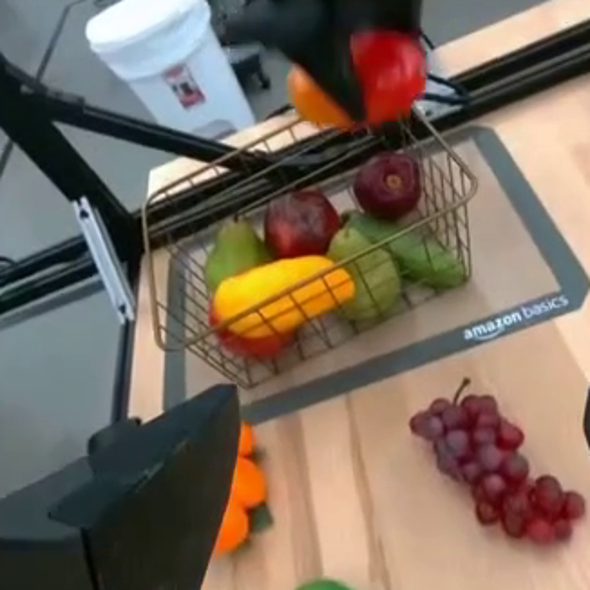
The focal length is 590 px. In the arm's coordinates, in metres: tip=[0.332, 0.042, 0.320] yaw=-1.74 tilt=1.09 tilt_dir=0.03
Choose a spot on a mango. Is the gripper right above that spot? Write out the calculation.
Mango: at (361, 73)
Where the gripper would land: below the picture
Gap right in the picture ≈ -0.043 m
Gap up in the picture ≈ 0.303 m
Picture right, in the arm's axes = (cos(yaw), sin(yaw)) = (cos(-1.74), sin(-1.74)) = (-0.168, -0.986)
Picture up, in the arm's axes = (-sin(yaw), cos(yaw)) = (0.986, -0.168)
Move = gap right × picture right + gap up × picture up = -0.043 × (-0.168, -0.986) + 0.303 × (0.986, -0.168) = (0.306, -0.009) m
Goal = tip + move = (0.332, 0.042) + (0.306, -0.009) = (0.638, 0.033) m
Length of the move = √(0.306² + (-0.009)²) = 0.306 m
Lined up (within 0.02 m)? 0.306 ≥ 0.02, so no
